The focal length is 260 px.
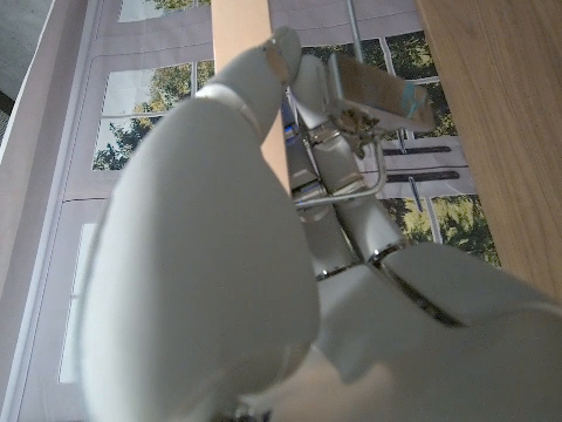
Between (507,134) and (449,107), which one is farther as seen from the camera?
(449,107)

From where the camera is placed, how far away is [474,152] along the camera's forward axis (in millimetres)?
471

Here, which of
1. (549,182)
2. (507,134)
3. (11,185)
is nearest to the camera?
(549,182)

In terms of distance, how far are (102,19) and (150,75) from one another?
0.788ft

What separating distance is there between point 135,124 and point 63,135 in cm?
16.0

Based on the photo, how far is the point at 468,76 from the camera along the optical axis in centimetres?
47.1

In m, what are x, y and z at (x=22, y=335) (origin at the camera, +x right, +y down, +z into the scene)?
(-0.424, 0.189, 0.371)

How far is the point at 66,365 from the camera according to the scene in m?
0.358

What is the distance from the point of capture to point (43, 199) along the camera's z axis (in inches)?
17.82

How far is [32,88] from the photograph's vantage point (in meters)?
0.533

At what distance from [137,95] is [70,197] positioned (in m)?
0.239

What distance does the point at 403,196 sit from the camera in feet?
1.515

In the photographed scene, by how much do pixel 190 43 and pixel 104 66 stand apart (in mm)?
205

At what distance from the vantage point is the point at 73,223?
0.436 meters

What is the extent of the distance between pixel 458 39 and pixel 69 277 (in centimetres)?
75.9

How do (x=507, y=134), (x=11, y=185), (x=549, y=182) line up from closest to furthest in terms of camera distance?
1. (x=549, y=182)
2. (x=507, y=134)
3. (x=11, y=185)

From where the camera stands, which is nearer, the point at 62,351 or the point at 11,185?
the point at 62,351

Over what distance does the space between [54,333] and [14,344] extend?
0.073 m

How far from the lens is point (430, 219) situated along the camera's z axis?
45.2 centimetres

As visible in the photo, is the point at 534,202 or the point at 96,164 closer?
the point at 534,202

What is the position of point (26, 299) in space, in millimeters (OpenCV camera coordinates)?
(-438, 140, 391)

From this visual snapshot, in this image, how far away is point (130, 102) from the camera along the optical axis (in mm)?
527

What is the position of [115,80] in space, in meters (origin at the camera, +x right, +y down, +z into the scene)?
(-0.373, -0.270, 0.547)
